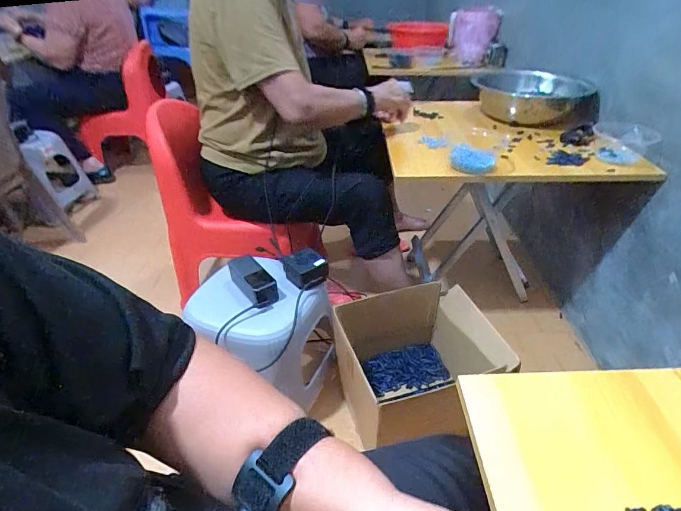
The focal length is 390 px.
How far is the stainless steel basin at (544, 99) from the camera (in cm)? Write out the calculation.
Edge pixels: (478, 95), (600, 102)
Physical size ≈ 35.7 cm
Size in pixels = √((600 − 478)² + (102 − 95)²) = 122 px
Distance from the camera = focal length × physical size / size in pixels = 390 × 35.7 / 122 = 114.1 cm
